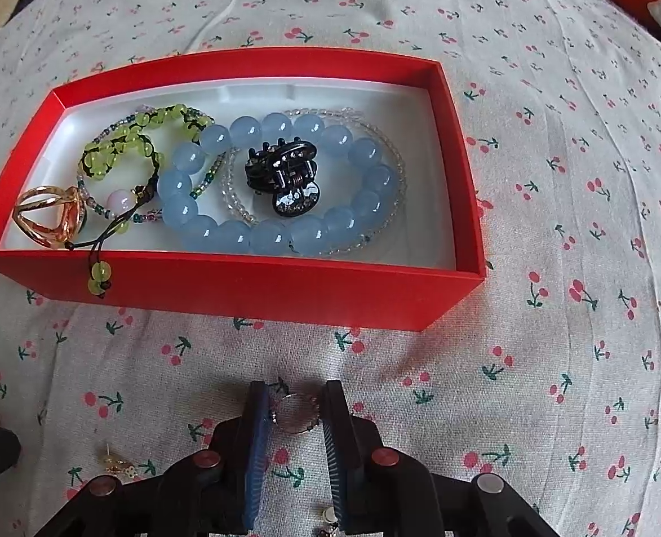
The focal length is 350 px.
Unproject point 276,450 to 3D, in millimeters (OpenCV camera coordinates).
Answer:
(-18, 64, 110)

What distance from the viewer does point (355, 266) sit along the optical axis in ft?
0.272

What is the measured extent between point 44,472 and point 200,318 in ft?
0.357

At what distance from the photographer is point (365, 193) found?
0.109m

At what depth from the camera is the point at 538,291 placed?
0.438ft

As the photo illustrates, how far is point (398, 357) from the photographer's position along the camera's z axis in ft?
0.410

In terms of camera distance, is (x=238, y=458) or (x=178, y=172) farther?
(x=178, y=172)

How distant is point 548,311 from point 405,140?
9.3 centimetres

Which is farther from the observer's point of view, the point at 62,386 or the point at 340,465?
the point at 62,386

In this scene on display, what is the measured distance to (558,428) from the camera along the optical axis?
10.7 centimetres

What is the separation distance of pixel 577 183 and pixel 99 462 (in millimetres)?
275

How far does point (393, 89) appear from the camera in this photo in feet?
0.414

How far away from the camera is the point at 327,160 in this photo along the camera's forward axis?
0.119 m

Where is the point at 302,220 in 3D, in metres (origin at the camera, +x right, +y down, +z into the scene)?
(-0.008, -0.014, 0.101)

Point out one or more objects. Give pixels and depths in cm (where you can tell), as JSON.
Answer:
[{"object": "glossy red box", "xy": [252, 284], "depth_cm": 9.5}, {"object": "thin round metal ring", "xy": [297, 412]}]

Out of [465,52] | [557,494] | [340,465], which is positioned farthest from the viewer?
[465,52]

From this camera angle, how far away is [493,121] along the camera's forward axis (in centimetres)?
17.0

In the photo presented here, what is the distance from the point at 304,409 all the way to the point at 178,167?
0.319 feet
